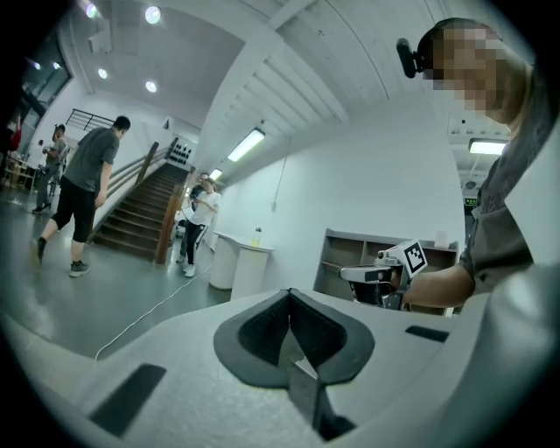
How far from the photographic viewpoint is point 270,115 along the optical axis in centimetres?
166.3

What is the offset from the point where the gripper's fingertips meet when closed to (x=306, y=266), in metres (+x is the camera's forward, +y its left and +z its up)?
(1.132, -0.216, -0.365)

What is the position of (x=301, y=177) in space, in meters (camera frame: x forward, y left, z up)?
(1.623, -0.226, 0.591)

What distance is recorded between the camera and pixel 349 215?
1.062m

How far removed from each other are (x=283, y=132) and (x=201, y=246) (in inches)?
163.16

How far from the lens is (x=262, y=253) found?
4.196ft

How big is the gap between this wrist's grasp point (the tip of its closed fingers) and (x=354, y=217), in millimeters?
1090

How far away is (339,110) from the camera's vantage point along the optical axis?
117.3 centimetres

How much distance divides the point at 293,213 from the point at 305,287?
823mm

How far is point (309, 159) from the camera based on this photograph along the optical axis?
5.243ft

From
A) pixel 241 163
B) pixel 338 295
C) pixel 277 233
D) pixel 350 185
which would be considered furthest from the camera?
pixel 241 163

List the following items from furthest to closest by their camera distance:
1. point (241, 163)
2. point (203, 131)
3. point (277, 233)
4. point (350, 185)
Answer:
1. point (241, 163)
2. point (203, 131)
3. point (277, 233)
4. point (350, 185)

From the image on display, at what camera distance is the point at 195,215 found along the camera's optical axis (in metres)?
1.836

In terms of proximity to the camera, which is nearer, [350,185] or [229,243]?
[350,185]

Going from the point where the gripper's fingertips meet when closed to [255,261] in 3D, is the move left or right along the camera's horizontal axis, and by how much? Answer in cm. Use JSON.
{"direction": "left", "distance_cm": 28.4}

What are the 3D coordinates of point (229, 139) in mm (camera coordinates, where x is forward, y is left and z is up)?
(2368, 1120, 1747)

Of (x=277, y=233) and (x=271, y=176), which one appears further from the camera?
(x=271, y=176)

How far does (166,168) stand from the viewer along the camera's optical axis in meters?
3.785

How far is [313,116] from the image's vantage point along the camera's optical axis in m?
1.553

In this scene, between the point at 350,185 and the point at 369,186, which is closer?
the point at 369,186

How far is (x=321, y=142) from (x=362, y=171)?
0.767m

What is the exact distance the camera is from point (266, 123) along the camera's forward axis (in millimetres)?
1854

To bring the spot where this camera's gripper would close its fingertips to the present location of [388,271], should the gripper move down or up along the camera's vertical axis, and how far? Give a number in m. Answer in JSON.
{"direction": "down", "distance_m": 0.043}

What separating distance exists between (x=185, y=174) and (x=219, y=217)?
291.0 cm

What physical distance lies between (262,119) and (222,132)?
3.175 ft

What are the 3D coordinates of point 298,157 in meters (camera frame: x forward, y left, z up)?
(1.763, -0.215, 0.935)

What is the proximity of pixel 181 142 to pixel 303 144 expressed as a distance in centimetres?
717.0
